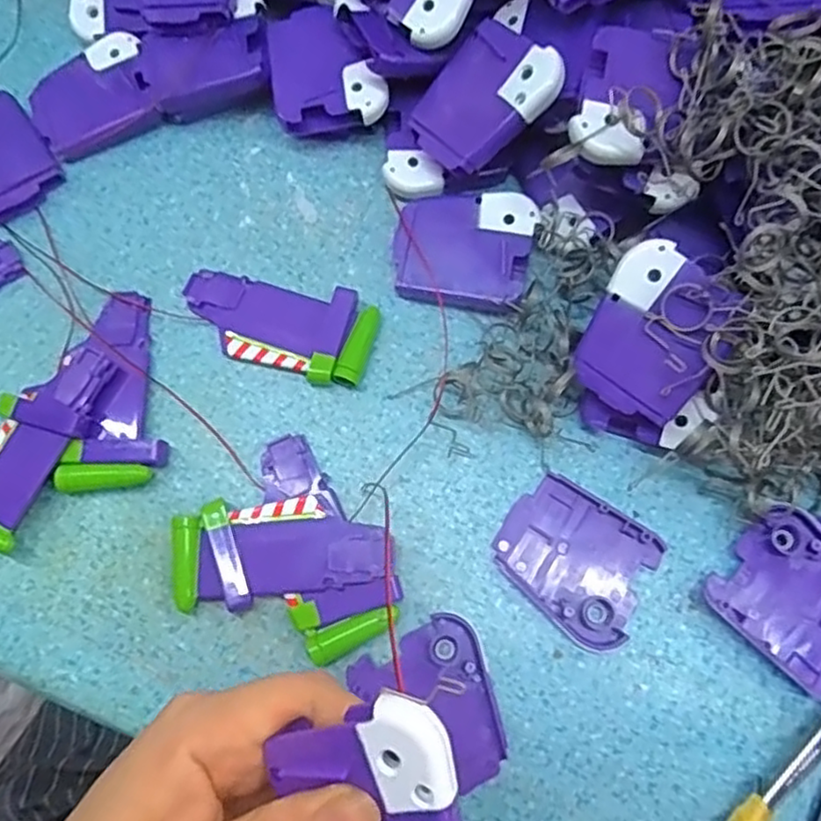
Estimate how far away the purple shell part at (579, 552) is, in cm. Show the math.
Edge pixels: (503, 521), (636, 602)
Physical span ≈ 6.4 cm
Apparent span = √((636 − 503)² + (602 − 521)²) = 156 px
Focal length ≈ 680 px
Depth = focal length × physical span ÷ apparent span = 680 × 6.4 ÷ 156 = 27.9 cm
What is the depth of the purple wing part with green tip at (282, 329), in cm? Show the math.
Edge pixels: (186, 300), (380, 325)
Physical span ≈ 8.9 cm
Apparent span = √((380 − 186)² + (325 − 300)²) = 196 px
Depth = focal length × physical span ÷ apparent span = 680 × 8.9 ÷ 196 = 30.9 cm
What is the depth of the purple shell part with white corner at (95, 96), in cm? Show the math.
Edge pixels: (34, 123), (142, 73)
Physical span ≈ 6.0 cm
Apparent span = √((142 − 34)² + (123 − 73)²) = 119 px
Depth = focal length × physical span ÷ apparent span = 680 × 6.0 ÷ 119 = 34.3 cm
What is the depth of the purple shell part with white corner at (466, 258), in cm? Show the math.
Edge pixels: (393, 248), (531, 248)
Physical span ≈ 6.3 cm
Apparent span = 531 − 393 = 138 px
Depth = focal length × physical span ÷ apparent span = 680 × 6.3 ÷ 138 = 31.0 cm
